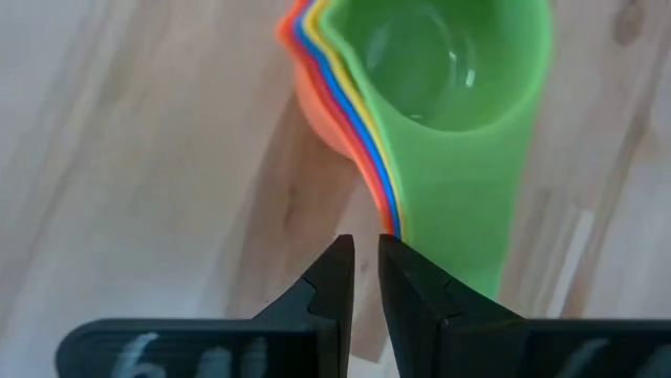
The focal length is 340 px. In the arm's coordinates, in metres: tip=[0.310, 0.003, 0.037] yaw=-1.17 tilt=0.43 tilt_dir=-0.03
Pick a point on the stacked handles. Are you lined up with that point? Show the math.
Stacked handles: pixel (390, 214)
Going straight down, the gripper lands at: (340, 237)
Error right in the image ≈ 0.004 m
Error up in the image ≈ 0.012 m
Image right, in the arm's axes = (cos(yaw), sin(yaw)) = (cos(-1.17), sin(-1.17)) = (0.390, -0.921)
Image up, in the arm's axes = (-sin(yaw), cos(yaw)) = (0.921, 0.390)
Move = error right · image right + error up · image up = 0.004 · (0.390, -0.921) + 0.012 · (0.921, 0.390) = (0.013, 0.001) m
Target = tip + move = (0.310, 0.003) + (0.013, 0.001) = (0.323, 0.004) m
Length of the move = √(0.013² + 0.001²) = 0.013 m
Lined up (within 0.02 m)? 0.013 < 0.02, so yes
